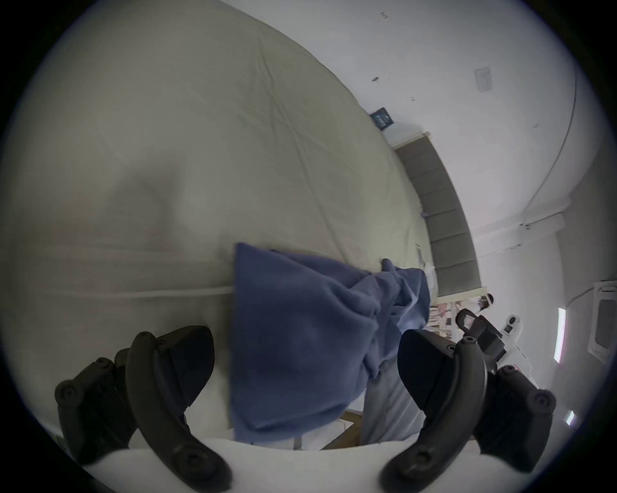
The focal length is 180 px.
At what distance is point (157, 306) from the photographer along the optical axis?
0.228ft

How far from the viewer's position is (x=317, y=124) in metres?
0.266

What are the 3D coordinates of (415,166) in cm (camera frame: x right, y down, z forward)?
(73.0, -55.6, 103.5)

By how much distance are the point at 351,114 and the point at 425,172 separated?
0.790 meters

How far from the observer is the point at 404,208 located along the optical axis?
692mm

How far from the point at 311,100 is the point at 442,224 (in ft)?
3.256

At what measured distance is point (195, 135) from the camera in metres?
0.103

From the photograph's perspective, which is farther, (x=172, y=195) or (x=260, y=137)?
(x=260, y=137)

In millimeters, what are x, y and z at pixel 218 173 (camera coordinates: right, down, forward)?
(-66, -54, 116)

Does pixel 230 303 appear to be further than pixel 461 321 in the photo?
No

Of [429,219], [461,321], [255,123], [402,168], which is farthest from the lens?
[402,168]

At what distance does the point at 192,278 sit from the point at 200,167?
0.076 meters

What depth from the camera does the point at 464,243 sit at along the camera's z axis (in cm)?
78.0

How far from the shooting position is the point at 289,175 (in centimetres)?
17.8

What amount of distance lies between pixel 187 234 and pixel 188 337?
0.193 feet

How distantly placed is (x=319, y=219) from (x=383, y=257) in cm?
21.3

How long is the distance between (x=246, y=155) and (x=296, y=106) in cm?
17.0

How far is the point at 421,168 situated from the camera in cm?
100.6

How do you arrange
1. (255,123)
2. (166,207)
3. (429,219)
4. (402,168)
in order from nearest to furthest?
(166,207) < (255,123) < (429,219) < (402,168)

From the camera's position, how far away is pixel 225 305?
100mm

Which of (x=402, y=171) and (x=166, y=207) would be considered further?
(x=402, y=171)

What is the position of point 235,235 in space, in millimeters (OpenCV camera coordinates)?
(-50, -8, 118)

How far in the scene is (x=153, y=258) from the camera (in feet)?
0.241
